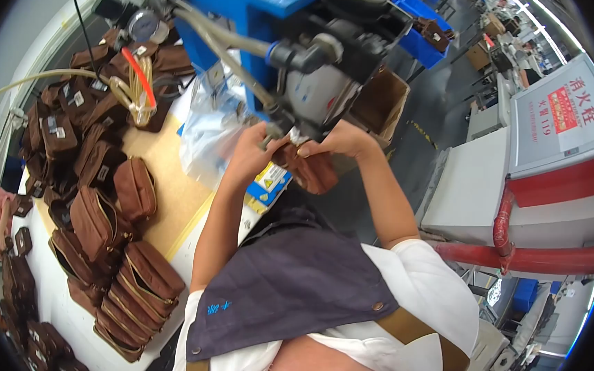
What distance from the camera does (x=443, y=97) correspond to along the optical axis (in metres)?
1.644

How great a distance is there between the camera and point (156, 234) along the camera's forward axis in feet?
1.727

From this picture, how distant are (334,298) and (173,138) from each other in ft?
1.996

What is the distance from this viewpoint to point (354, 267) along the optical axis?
247 millimetres

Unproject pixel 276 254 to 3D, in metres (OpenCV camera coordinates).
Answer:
(-0.032, 0.108, 0.322)

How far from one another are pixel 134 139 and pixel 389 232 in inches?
30.12

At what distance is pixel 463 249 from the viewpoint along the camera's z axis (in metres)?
0.887

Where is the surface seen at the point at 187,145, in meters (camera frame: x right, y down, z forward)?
(-0.285, -0.103, 0.495)

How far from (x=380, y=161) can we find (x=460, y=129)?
6.395 feet

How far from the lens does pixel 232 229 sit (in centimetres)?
34.6

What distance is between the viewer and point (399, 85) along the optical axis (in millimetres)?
857

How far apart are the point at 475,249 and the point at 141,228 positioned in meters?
1.447

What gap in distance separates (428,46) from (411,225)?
1.297 meters

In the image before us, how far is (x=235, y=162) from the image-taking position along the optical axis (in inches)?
12.33

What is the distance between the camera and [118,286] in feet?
1.259

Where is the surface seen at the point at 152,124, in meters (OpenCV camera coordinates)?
(-0.436, -0.182, 0.517)

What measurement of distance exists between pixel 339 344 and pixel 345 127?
31.1 centimetres

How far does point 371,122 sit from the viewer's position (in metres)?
1.059
